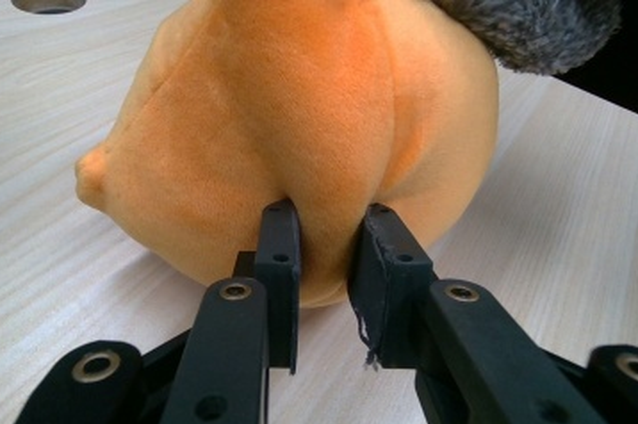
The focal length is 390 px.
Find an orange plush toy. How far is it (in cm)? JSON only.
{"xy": [314, 102], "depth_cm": 8.1}
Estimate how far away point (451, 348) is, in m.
0.06
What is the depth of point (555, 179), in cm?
23.8
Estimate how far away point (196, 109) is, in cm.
9.1
